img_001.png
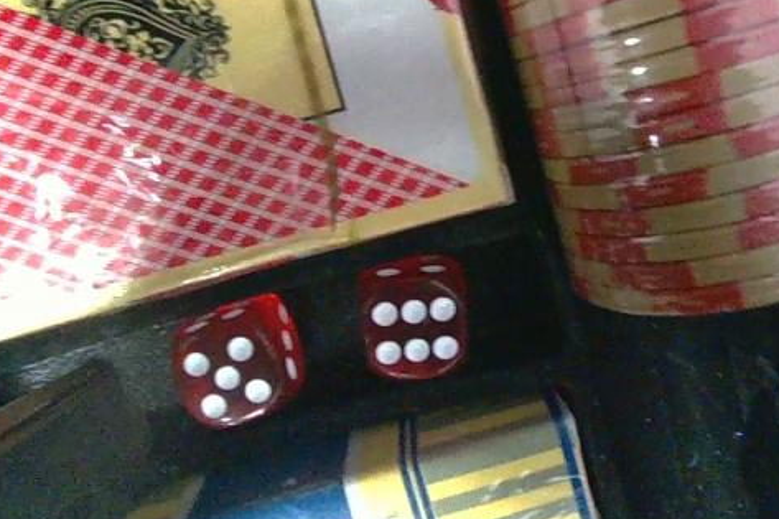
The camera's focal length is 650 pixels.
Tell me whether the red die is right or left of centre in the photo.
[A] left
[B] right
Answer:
[A] left
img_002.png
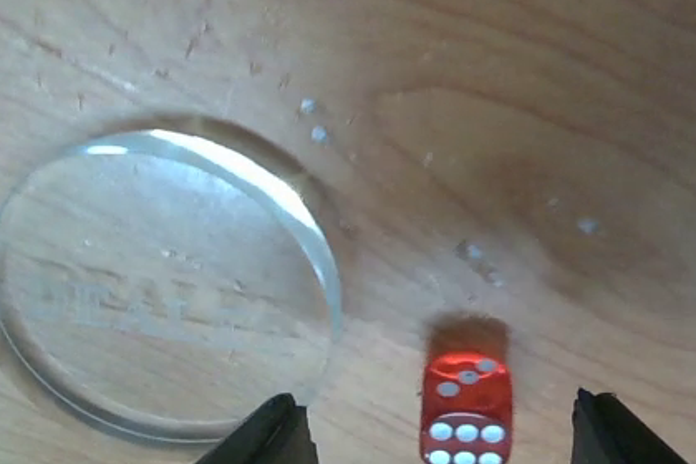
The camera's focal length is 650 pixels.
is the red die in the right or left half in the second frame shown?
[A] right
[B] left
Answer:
[A] right
